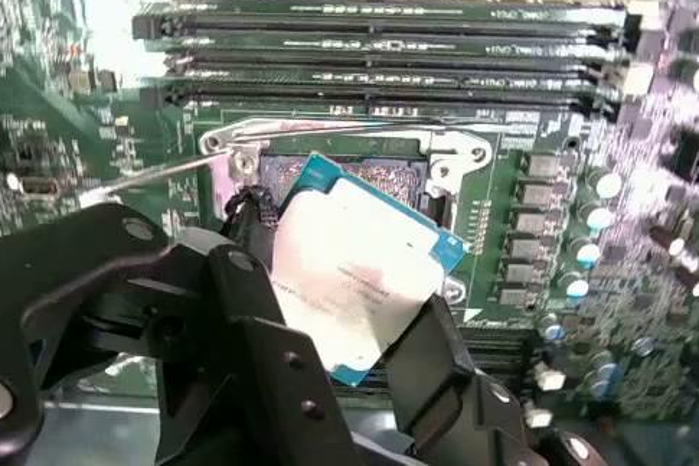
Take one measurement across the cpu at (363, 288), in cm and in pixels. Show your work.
Real size ~ 4.3 cm
Endpoints: (274, 234), (413, 318)
Size in the image = sqrt((413 - 274)**2 + (318 - 234)**2) = 162 px
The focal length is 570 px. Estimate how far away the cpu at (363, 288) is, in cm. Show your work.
Depth = focal length * real size / size in the image = 570 * 4.3 / 162 = 15.1 cm
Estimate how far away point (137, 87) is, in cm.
19.7
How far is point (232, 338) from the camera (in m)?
0.09
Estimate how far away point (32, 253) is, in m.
0.09
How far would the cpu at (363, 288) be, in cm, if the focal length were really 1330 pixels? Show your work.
Depth = focal length * real size / size in the image = 1330 * 4.3 / 162 = 35.3 cm
